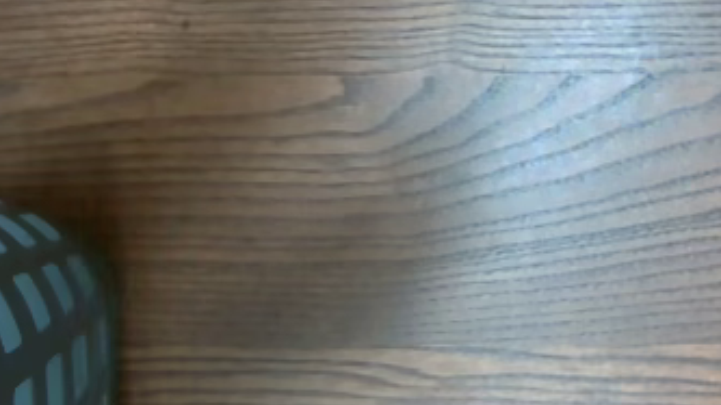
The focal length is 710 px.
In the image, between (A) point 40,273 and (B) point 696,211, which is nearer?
(A) point 40,273

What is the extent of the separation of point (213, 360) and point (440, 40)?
179mm

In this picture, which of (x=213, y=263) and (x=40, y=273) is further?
(x=213, y=263)

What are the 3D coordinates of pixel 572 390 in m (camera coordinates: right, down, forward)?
(0.095, 0.085, 0.322)

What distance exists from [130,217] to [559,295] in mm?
198

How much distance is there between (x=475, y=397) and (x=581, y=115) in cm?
13.5

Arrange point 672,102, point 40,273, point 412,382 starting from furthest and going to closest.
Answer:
point 412,382 → point 672,102 → point 40,273

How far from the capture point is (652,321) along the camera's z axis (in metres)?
0.32

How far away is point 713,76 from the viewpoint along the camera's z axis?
301mm

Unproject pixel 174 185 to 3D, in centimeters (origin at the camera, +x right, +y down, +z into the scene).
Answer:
(-8.5, -0.8, 32.1)

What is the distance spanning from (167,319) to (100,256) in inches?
1.67

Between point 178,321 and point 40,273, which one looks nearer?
point 40,273

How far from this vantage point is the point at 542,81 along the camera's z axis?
0.30 metres

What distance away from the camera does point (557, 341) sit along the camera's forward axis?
319mm

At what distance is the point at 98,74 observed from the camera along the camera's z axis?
31.6 cm

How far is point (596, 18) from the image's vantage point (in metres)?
0.30

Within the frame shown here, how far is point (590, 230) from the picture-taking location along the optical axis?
0.31m

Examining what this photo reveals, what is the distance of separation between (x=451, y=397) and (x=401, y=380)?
0.078ft

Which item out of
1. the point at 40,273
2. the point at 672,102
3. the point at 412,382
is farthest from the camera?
the point at 412,382

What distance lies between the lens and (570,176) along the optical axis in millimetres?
310

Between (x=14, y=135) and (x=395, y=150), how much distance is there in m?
0.18

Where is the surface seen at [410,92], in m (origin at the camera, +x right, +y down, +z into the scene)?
(0.022, -0.049, 0.309)

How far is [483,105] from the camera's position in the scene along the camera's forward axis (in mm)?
308
